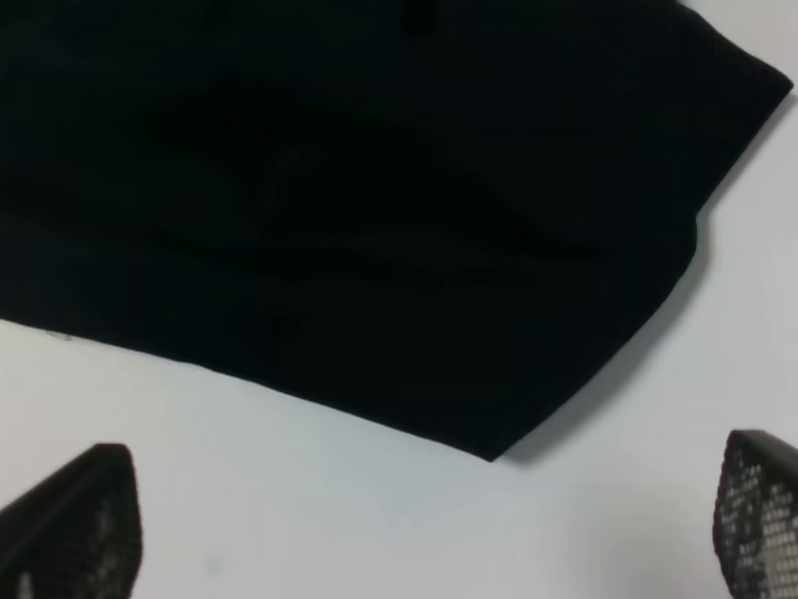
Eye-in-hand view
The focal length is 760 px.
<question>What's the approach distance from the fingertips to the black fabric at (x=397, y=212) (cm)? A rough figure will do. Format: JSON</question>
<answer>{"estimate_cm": 20}</answer>
